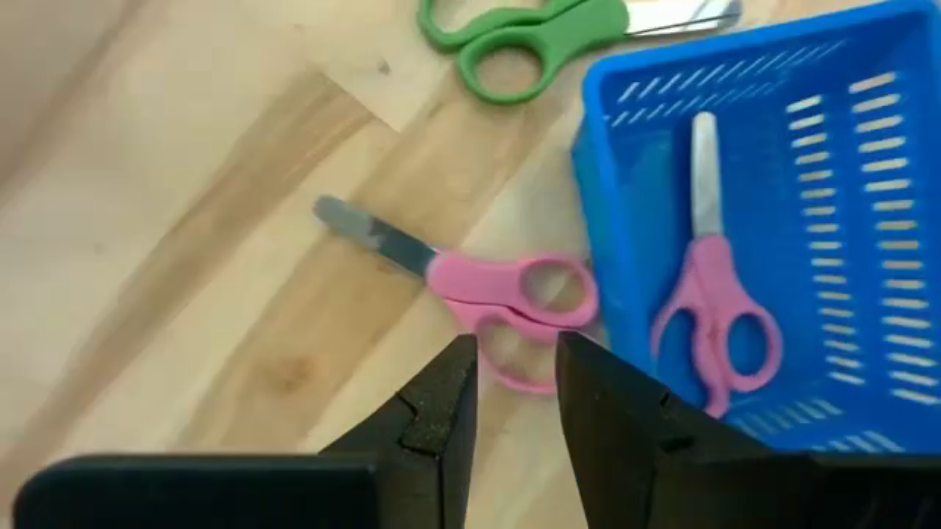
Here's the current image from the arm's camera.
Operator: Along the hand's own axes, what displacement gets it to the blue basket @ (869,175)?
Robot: right 0.135 m; up 0.028 m; forward 0.078 m
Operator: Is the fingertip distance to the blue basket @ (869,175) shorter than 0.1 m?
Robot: no
